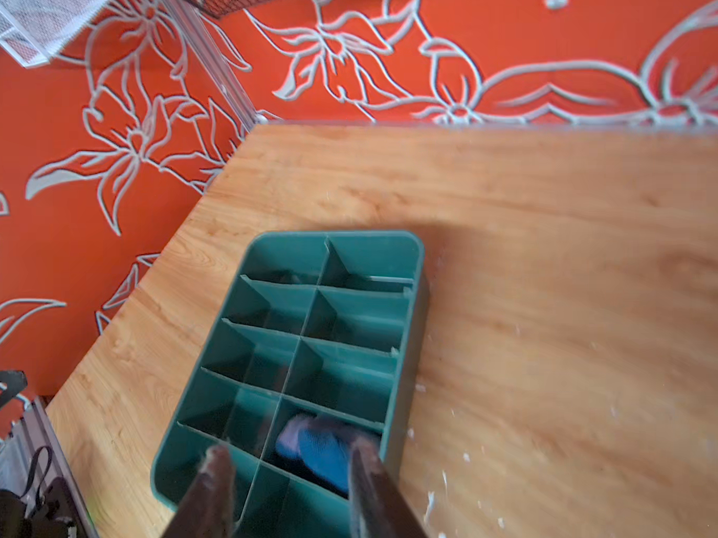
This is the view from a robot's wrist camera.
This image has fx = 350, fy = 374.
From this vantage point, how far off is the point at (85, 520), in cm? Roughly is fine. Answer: 43 cm, roughly.
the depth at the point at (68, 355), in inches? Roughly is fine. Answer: 25 in, roughly.
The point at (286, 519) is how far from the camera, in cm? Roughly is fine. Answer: 36 cm.
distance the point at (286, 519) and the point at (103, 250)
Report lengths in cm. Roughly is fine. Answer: 59 cm or so.
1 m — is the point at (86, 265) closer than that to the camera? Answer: yep
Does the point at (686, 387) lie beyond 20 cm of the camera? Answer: yep
